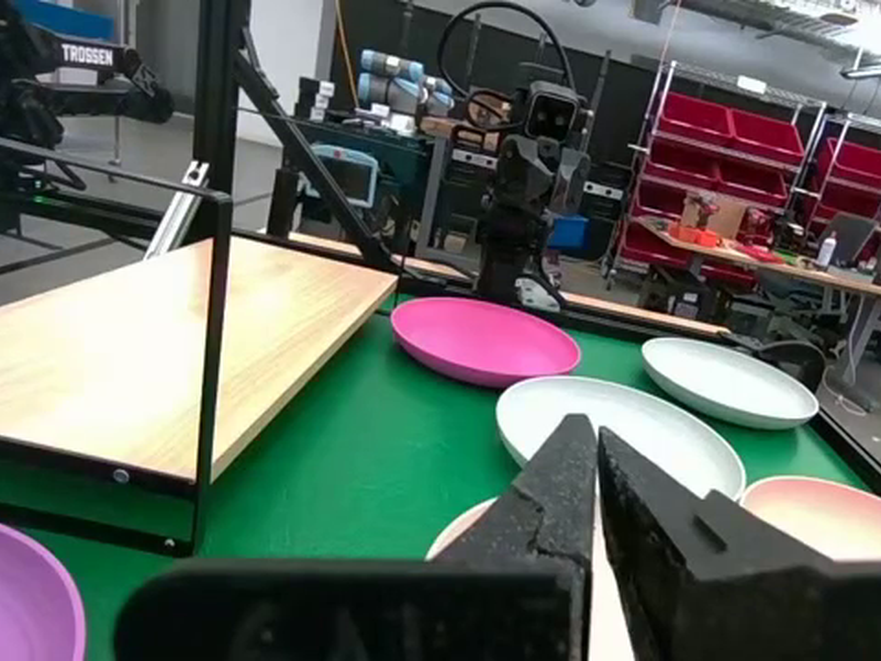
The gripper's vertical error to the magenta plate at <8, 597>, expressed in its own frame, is 116mm down.
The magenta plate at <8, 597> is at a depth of 224mm.
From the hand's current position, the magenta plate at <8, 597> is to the left.
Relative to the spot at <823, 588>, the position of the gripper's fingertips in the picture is higher.
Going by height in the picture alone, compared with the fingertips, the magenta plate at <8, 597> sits lower.
